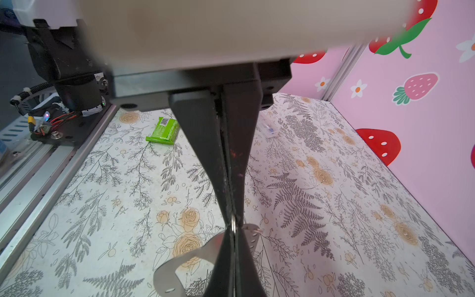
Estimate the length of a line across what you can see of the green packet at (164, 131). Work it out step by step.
Physical span ~ 4.7 cm
Endpoints: (155, 128), (176, 136)
Span in pixels = sqrt((176 - 155)**2 + (136 - 128)**2) = 22 px
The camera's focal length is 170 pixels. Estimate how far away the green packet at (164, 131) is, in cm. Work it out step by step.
Depth = focal length * physical span / span in pixels = 170 * 4.7 / 22 = 36.3 cm
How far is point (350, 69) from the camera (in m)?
0.649
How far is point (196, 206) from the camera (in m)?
0.269
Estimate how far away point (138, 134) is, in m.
0.344
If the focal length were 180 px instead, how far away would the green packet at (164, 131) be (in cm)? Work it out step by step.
Depth = focal length * physical span / span in pixels = 180 * 4.7 / 22 = 38.5 cm
